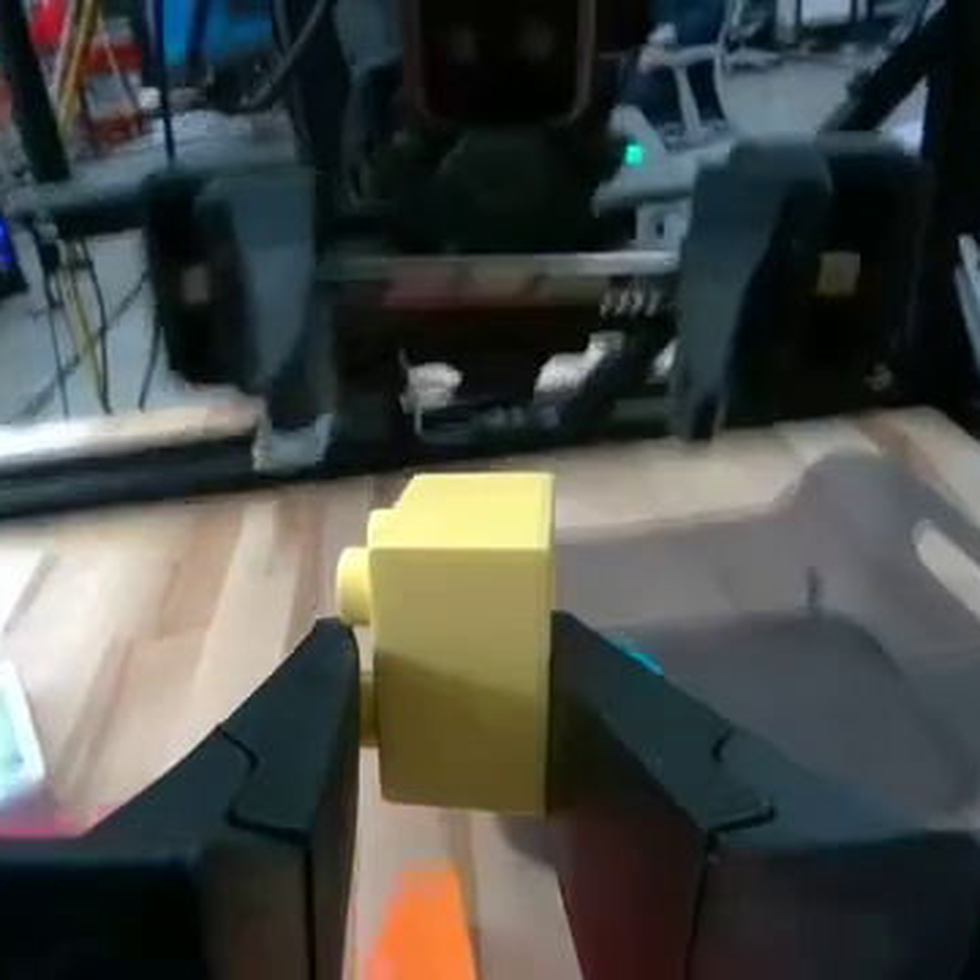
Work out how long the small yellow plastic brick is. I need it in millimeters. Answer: approximately 40 mm
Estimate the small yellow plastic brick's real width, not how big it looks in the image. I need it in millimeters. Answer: approximately 18 mm
